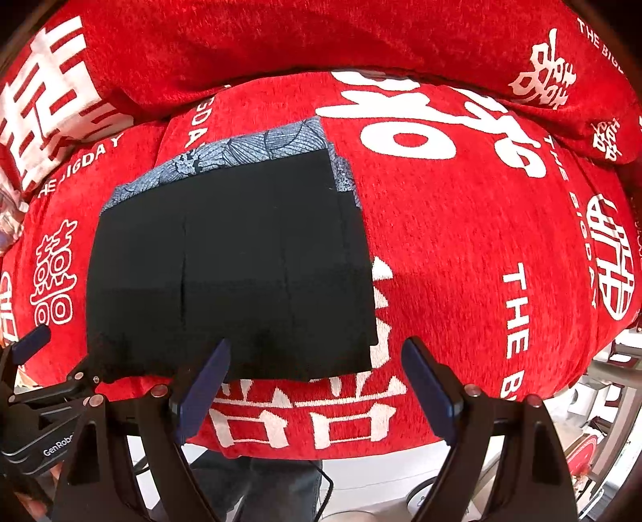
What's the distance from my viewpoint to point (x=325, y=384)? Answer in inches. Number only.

8.6

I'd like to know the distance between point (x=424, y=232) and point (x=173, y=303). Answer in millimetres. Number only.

230

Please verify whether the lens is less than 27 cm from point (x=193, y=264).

yes

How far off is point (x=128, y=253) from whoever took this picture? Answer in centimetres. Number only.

16.9

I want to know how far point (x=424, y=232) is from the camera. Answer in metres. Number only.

0.228

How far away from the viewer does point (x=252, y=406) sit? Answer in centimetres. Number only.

22.4

